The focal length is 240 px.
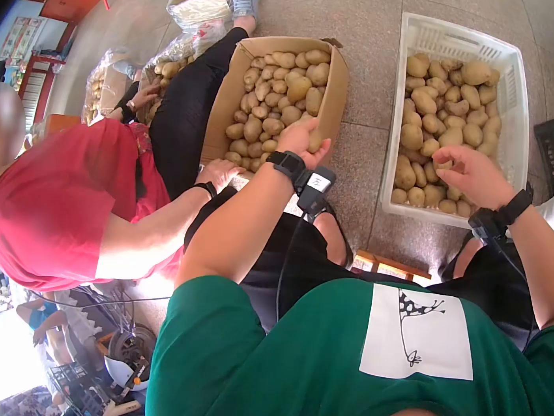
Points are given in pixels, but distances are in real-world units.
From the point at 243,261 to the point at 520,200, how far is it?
1.267ft

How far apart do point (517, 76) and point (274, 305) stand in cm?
71.7

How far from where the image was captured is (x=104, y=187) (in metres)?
0.343

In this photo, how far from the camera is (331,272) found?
470 millimetres

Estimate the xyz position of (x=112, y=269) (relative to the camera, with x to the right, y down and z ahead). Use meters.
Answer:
(-0.274, 0.094, 0.322)

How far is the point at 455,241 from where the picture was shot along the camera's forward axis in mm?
594

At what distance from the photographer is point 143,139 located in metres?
0.505

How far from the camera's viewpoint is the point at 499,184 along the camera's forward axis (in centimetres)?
21.9

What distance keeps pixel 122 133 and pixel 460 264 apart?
2.913 feet

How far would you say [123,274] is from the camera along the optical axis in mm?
335

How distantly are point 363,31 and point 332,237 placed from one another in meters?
0.695

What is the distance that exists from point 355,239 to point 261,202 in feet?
1.486

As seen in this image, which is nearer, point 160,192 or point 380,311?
point 380,311

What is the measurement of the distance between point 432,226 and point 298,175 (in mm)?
505

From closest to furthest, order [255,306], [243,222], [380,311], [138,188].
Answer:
1. [380,311]
2. [243,222]
3. [255,306]
4. [138,188]

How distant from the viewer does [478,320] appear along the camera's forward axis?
0.186 m

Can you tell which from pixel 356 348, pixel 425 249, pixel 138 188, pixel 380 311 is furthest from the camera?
pixel 425 249

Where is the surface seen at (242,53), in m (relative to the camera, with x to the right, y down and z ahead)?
(-0.122, -0.471, 0.630)

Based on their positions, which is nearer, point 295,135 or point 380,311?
point 380,311

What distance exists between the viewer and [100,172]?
13.64 inches

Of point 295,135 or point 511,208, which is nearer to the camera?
point 511,208

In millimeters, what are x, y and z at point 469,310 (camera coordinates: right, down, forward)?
(229, 124, 205)

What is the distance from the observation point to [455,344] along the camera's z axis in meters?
0.168
